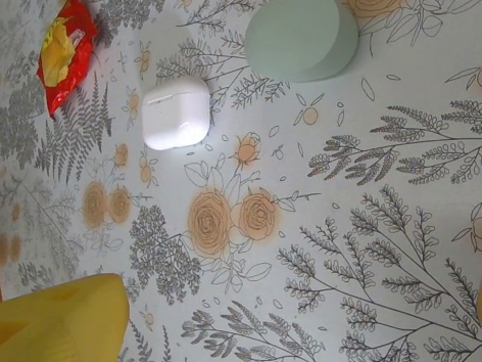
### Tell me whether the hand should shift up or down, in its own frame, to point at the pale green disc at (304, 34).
up

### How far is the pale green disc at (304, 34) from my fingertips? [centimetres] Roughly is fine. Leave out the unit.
13

